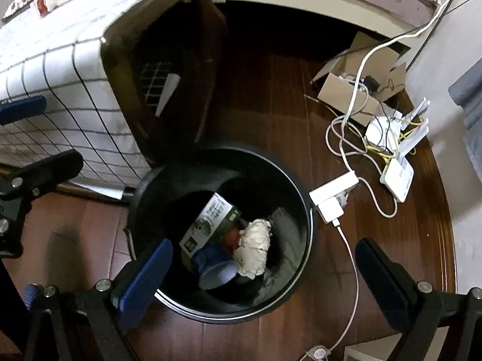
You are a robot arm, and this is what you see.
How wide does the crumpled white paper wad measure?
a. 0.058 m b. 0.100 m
a
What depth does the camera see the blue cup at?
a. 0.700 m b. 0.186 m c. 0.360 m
c
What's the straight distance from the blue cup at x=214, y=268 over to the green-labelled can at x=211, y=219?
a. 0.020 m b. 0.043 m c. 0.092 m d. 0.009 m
c
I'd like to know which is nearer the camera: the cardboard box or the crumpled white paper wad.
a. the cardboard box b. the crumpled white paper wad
b
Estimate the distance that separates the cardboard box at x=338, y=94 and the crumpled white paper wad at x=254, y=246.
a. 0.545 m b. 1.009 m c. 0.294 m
a
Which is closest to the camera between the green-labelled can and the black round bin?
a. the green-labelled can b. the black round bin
b
